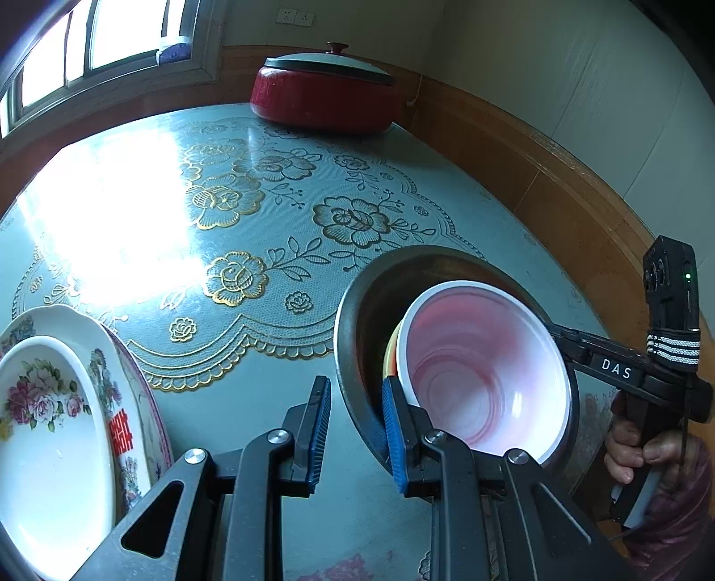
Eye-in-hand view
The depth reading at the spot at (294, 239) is 24.8 centimeters.
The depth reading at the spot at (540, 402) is 13.7 centimeters.
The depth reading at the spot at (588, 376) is 24.1 centimeters.
